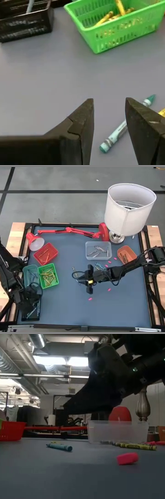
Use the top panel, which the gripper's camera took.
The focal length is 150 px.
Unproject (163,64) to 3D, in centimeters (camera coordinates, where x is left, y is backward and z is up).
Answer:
(-11.8, -21.0, 2.7)

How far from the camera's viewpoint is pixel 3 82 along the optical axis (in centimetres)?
26.5

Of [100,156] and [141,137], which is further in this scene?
[100,156]

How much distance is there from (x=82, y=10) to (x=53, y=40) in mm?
85

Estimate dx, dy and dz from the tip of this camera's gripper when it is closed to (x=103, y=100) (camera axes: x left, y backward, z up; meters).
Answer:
(-0.008, -0.087, -0.005)

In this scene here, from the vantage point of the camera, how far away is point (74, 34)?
31.4 centimetres

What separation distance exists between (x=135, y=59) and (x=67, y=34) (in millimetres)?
160

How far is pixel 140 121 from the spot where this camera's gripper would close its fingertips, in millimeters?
34

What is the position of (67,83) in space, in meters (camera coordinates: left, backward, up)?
(0.023, -0.229, -0.002)

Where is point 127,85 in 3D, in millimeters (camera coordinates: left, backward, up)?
(-62, -200, -5)

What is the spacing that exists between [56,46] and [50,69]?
6.1cm

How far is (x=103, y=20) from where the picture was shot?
0.936ft

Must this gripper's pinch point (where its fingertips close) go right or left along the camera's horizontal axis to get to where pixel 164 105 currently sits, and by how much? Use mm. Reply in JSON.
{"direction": "right", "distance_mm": 78}

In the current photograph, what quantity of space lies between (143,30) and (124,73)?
0.090m

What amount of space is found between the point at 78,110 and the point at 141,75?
0.494 ft

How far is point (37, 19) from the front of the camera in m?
0.310

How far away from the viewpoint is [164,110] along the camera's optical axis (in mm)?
160

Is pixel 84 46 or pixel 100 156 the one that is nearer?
pixel 100 156

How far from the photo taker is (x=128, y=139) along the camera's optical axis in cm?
15.6

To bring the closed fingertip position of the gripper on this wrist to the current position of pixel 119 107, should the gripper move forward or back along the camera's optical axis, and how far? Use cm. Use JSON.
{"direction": "forward", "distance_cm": 7.4}

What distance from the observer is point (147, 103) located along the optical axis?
0.171 metres

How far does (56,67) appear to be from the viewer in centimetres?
25.9

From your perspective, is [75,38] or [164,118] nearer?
[164,118]

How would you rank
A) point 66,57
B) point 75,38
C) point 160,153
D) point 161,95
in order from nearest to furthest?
point 160,153 < point 161,95 < point 66,57 < point 75,38

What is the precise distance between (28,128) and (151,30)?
0.248 metres

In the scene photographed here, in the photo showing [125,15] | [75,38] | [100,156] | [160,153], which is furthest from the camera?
[75,38]

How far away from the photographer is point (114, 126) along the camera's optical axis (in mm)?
169
